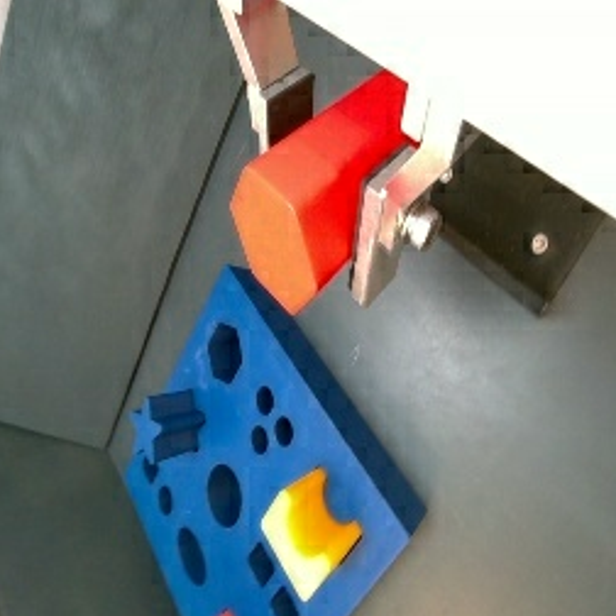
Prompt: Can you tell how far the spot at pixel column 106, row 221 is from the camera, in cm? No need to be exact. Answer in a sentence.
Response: Its depth is about 42 cm.

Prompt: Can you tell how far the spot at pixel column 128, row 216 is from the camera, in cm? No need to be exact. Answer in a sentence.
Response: Its depth is about 43 cm.

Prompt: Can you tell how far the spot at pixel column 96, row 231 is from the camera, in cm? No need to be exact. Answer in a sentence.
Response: Its depth is about 42 cm.

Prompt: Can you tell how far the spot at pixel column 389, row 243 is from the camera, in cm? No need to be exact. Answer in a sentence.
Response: Its depth is about 11 cm.

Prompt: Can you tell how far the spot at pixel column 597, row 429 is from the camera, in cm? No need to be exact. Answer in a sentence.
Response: Its depth is about 25 cm.

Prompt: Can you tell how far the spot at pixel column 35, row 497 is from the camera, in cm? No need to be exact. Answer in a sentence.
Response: Its depth is about 44 cm.

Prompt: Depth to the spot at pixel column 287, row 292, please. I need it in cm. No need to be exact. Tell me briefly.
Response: Around 13 cm.

